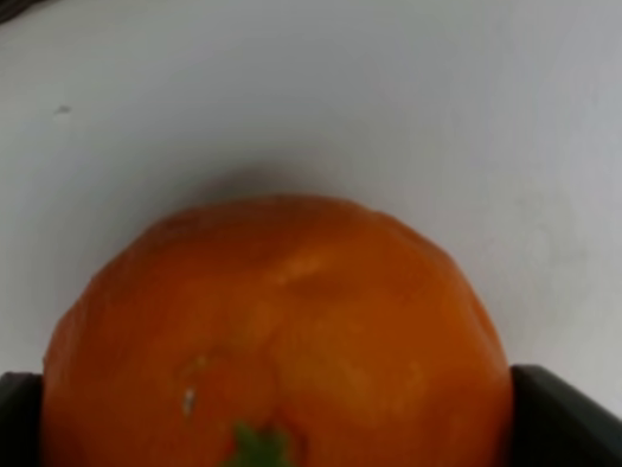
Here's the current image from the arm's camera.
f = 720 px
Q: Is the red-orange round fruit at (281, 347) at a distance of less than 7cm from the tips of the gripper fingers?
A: Yes
